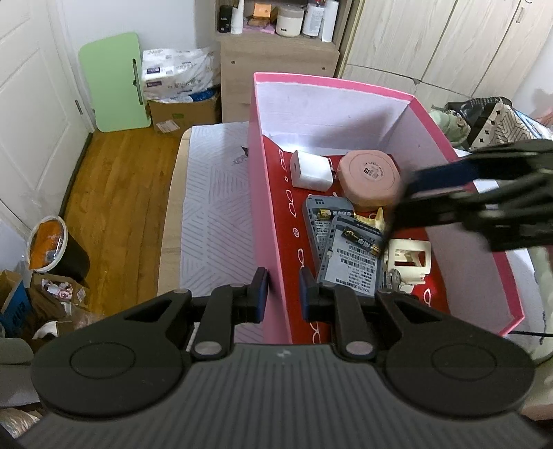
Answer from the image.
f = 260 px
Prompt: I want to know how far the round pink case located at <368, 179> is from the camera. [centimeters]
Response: around 28.2 centimeters

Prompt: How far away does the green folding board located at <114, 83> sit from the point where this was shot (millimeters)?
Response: around 1063 millimeters

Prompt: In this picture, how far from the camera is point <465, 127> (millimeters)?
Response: around 946 millimeters

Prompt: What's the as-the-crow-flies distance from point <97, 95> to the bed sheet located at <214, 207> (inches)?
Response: around 56.6 inches

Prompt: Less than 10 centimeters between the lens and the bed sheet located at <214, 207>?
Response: no

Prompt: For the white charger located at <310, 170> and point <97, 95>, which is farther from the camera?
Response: point <97, 95>

